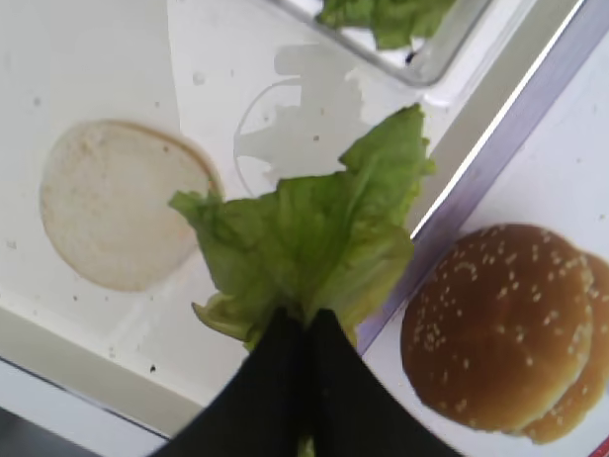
The surface at (434, 297) has a depth from the camera of 8.1 inches.
From the lens, the surface at (39, 81) is about 9.3 inches away.
The picture puts the surface at (139, 113) at a depth of 9.4 inches.
The surface at (183, 120) lies at roughly 9.4 inches from the camera.
In camera coordinates, the surface at (500, 24) has a depth of 8.6 inches.
The surface at (519, 229) has a depth from the camera of 7.8 inches.
From the lens, the surface at (513, 415) is about 6.7 inches away.
A string stretched from the surface at (39, 81) to the surface at (139, 113) would measure 2.0 inches.
